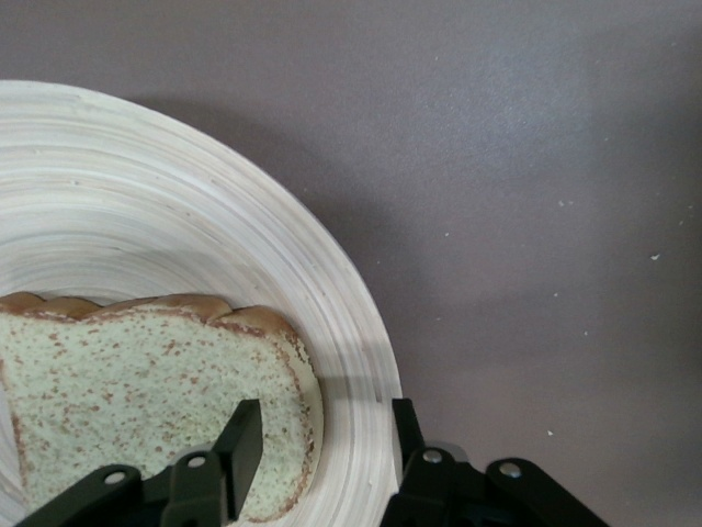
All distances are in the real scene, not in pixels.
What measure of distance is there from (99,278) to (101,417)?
0.211 ft

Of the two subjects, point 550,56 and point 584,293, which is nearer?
point 550,56

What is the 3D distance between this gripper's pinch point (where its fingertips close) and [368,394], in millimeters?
27

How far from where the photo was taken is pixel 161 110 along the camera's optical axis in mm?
198

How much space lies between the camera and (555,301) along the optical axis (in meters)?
0.220

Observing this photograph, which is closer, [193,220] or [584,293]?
[193,220]

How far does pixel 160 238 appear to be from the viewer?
185 mm

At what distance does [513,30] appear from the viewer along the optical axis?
0.195 m

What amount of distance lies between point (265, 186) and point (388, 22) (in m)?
0.100

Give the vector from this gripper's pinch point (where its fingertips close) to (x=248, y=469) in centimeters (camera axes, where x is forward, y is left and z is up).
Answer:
(-2.4, 2.4, -0.8)

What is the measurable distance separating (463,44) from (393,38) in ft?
0.107

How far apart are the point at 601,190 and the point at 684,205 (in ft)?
0.147

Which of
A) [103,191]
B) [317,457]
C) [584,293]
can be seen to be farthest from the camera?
[584,293]

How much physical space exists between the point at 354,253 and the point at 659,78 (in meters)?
0.168

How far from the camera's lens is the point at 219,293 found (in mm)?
194

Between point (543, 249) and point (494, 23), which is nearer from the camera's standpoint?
point (494, 23)

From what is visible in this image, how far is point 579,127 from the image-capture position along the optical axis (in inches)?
8.03

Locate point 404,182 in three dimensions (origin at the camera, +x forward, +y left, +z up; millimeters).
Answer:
(206, -25, 40)

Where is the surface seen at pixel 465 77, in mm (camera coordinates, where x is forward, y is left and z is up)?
(198, -53, 88)

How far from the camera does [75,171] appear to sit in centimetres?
17.0

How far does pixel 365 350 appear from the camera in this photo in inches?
7.01

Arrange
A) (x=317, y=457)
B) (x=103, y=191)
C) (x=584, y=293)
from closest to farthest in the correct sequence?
1. (x=103, y=191)
2. (x=317, y=457)
3. (x=584, y=293)

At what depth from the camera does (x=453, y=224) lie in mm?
211

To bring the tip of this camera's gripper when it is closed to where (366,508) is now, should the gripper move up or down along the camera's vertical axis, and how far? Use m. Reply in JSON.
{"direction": "down", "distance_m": 0.054}

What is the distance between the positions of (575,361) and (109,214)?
240 millimetres

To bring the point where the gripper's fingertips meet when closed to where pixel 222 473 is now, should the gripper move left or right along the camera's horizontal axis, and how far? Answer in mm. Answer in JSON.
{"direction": "left", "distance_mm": 25}

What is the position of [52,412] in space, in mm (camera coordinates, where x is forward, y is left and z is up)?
(193, 138, -67)
